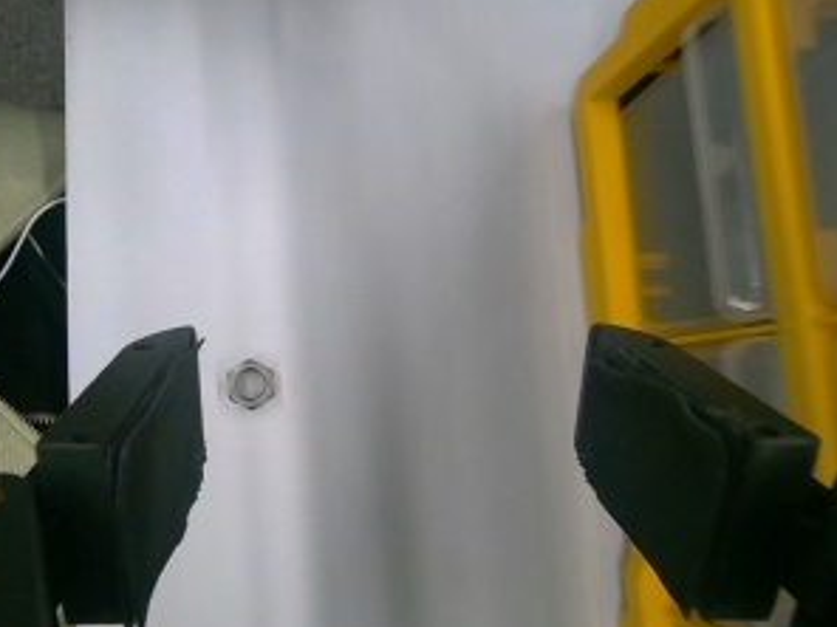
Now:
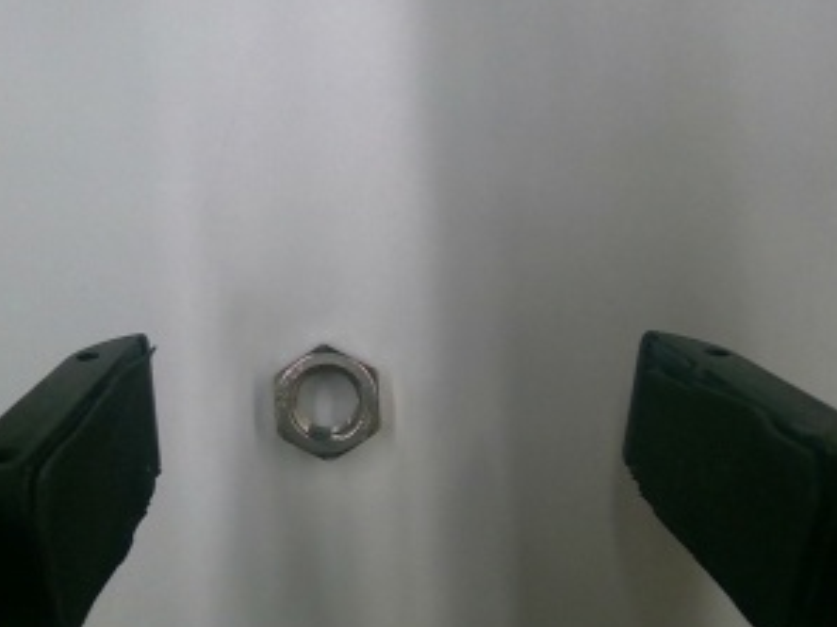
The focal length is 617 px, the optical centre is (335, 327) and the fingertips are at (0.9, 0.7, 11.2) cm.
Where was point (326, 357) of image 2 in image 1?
[250, 364]
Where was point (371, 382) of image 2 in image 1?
[270, 376]
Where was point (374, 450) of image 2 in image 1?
[272, 408]
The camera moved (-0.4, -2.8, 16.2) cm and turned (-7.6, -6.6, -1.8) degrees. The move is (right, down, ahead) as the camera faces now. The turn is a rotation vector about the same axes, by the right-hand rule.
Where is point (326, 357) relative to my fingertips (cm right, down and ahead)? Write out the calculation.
In image 1: (250, 364)
Lens distortion: small
Without the rotation = (250, 364) rotated by (7.6, 6.6, 1.8) degrees = (322, 280)
Shift in y = 280 - 357 = -77 px
Pixels from centre = 280 - 327 = -47 px
Depth = (focal length * move down - pixels from centre * move ahead) / shift = (617 * (-2.8) - (-47) * 16.2) / (-77) = (-1727.6 - (-761.4)) / (-77) = -966.2 / (-77) = 12.5 cm
Right of the camera = (x - centre x) * depth / focal length = (326 - 335) * 12.5 / 617 = -0.2 cm
Down from the camera = (y - centre y) * depth / focal length = (357 - 327) * 12.5 / 617 = 0.6 cm
From the fingertips = (right, down, depth) - fingertips = (-0.2, 0.6, 12.5) - (0.9, 0.7, 11.2) = (-1.1, -0.1, 1.3) cm
Would the fingertips close on that exact spot? maybe
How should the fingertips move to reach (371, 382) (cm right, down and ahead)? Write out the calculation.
In image 1: (270, 376)
Lens distortion: small
Without the rotation = (270, 376) rotated by (7.6, 6.6, 1.8) degrees = (341, 293)
Shift in y = 293 - 382 = -89 px
Pixels from centre = 293 - 327 = -34 px
Depth = (focal length * move down - pixels from centre * move ahead) / shift = (617 * (-2.8) - (-34) * 16.2) / (-89) = (-1727.6 - (-550.8)) / (-89) = -1176.8 / (-89) = 13.2 cm
Right of the camera = (x - centre x) * depth / focal length = (371 - 335) * 13.2 / 617 = 0.8 cm
Down from the camera = (y - centre y) * depth / focal length = (382 - 327) * 13.2 / 617 = 1.2 cm
From the fingertips = (right, down, depth) - fingertips = (0.8, 1.2, 13.2) - (0.9, 0.7, 11.2) = (-0.1, 0.5, 2.0) cm
Would the fingertips close on that exact spot? no
